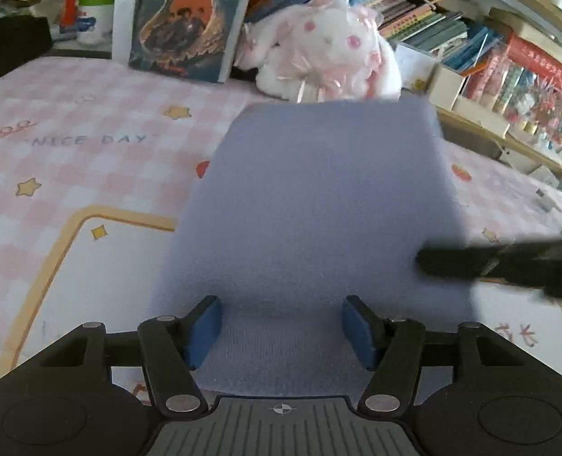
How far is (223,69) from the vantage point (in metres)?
0.439

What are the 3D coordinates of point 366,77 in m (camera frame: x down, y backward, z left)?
(-0.201, -0.416, -0.114)

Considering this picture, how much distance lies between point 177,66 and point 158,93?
0.067 meters

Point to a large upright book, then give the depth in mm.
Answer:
(192,8), 400 mm

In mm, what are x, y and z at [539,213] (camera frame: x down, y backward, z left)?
(-22, -444, -425)

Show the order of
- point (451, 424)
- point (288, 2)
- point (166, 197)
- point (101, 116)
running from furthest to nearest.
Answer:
point (288, 2)
point (101, 116)
point (166, 197)
point (451, 424)

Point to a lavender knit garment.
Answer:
[319,199]

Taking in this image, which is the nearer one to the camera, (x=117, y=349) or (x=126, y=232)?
(x=117, y=349)

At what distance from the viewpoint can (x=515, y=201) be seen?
1.457ft

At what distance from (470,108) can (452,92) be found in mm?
52

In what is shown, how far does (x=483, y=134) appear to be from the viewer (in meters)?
0.535

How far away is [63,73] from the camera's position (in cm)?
41.9

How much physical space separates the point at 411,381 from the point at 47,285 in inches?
8.75

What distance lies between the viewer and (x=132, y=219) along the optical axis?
0.249 meters

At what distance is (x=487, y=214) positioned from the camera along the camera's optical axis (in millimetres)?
387

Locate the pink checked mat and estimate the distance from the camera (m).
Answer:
(33, 163), 0.265 m

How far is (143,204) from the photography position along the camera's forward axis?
0.863 feet

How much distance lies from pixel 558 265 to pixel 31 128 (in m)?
0.456

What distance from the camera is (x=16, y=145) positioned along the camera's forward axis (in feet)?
0.904

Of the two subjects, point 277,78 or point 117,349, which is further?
point 277,78
